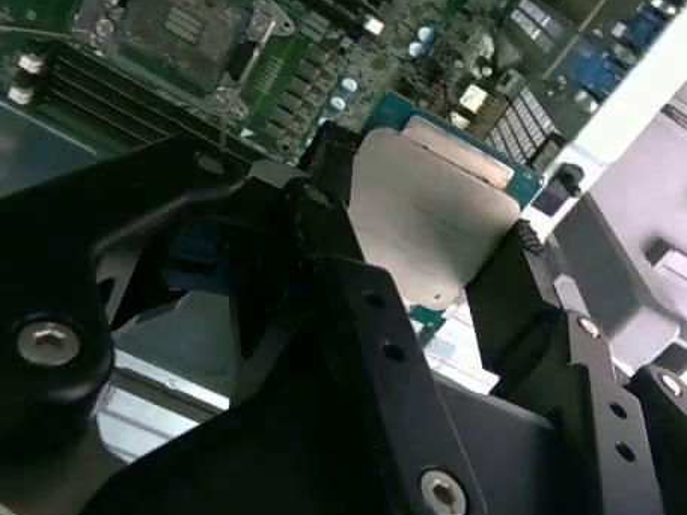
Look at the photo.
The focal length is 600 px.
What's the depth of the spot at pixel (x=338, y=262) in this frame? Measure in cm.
9.2
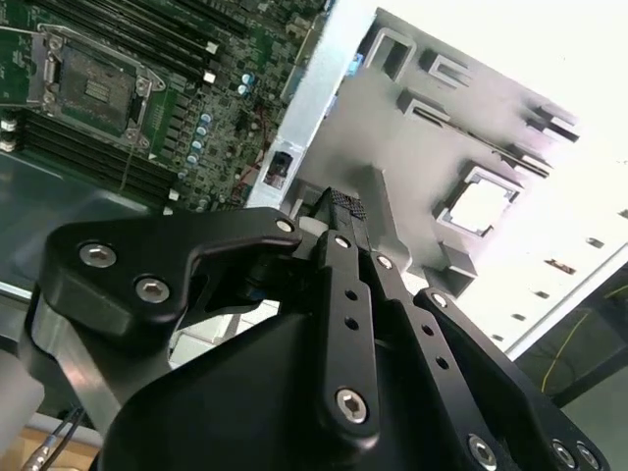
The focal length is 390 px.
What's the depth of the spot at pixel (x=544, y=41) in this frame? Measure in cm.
30.9
